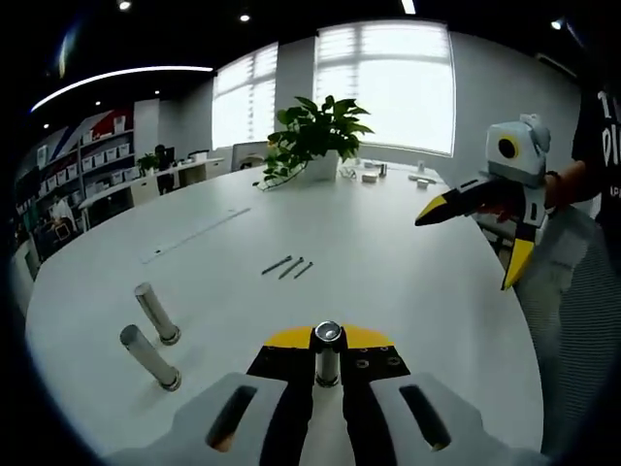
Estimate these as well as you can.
Report the depth value at pixel (x=201, y=212).
a) 481 mm b) 865 mm
a
Need depth of pixel (x=445, y=113) from the camera.
a) 773 mm b) 3576 mm c) 7692 mm d) 1662 mm
d
Which is the far one, pixel (x=415, y=103) or pixel (x=289, y=110)?
a) pixel (x=289, y=110) b) pixel (x=415, y=103)
b
If you measured straight from pixel (x=451, y=234) to pixel (x=415, y=103) with a ruler, what would you get?
a) 1164 mm b) 628 mm c) 2157 mm
c
Say which is nearer to the lens: pixel (x=451, y=234) or pixel (x=265, y=262).
a) pixel (x=451, y=234) b) pixel (x=265, y=262)
b
Camera distance of pixel (x=231, y=275)?
a) 132 mm b) 253 mm c) 486 mm d) 933 mm
b
